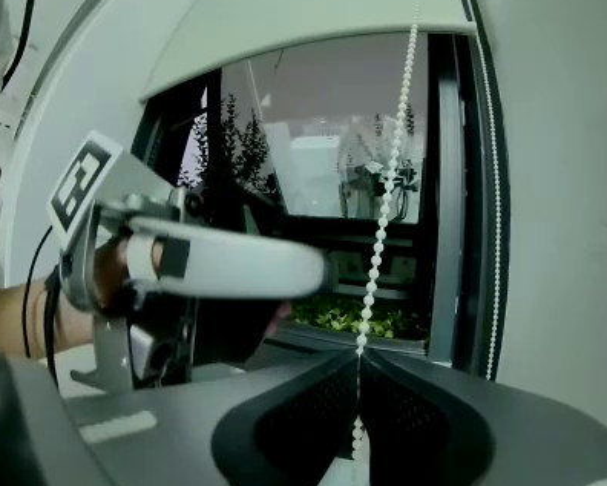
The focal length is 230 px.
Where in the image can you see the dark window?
(304, 169)

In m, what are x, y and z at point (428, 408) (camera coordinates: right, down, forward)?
(0.036, 0.053, 0.056)

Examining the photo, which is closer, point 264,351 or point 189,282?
point 189,282

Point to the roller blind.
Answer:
(319, 9)

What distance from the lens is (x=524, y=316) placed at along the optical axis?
0.478 ft

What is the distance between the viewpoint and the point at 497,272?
0.635 ft

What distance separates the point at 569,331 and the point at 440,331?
17.0 centimetres

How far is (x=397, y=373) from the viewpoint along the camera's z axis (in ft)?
0.25

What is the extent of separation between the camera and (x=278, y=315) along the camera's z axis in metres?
0.14

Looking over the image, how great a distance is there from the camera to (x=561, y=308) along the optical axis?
95 millimetres

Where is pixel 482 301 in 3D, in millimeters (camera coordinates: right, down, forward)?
(190, 66, 199)

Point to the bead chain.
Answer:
(383, 207)

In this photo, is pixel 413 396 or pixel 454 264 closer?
pixel 413 396

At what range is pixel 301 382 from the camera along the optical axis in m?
0.07

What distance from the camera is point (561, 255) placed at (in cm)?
10.2

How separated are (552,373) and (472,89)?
0.35m

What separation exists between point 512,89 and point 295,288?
1.036 ft

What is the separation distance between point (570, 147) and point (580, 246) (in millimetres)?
74

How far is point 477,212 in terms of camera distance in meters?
0.22
